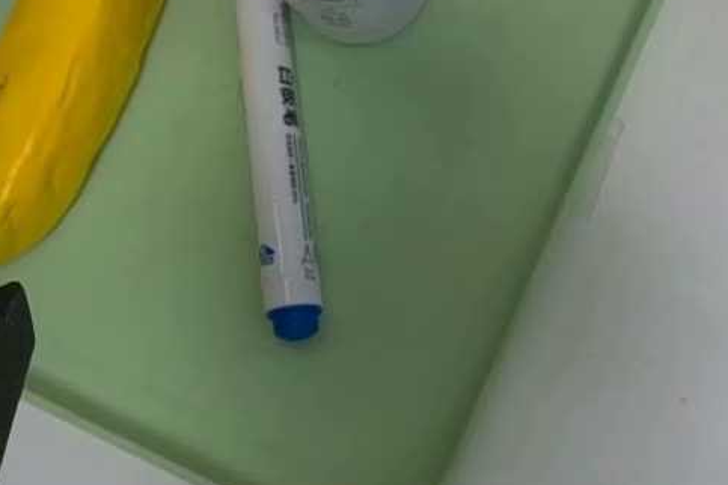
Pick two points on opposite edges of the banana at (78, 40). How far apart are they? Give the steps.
Real span ~ 3.9 cm
Endpoints: (9, 19), (141, 60)
Span in the image = sqrt((141 - 9)**2 + (60 - 19)**2) = 138 px
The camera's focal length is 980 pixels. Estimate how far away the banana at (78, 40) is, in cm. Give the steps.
Distance from the camera = focal length * real span / span in the image = 980 * 3.9 / 138 = 27.7 cm
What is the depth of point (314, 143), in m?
0.293
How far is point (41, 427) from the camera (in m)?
0.303
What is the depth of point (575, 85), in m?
0.278
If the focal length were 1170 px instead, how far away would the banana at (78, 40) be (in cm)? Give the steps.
Distance from the camera = focal length * real span / span in the image = 1170 * 3.9 / 138 = 33.1 cm
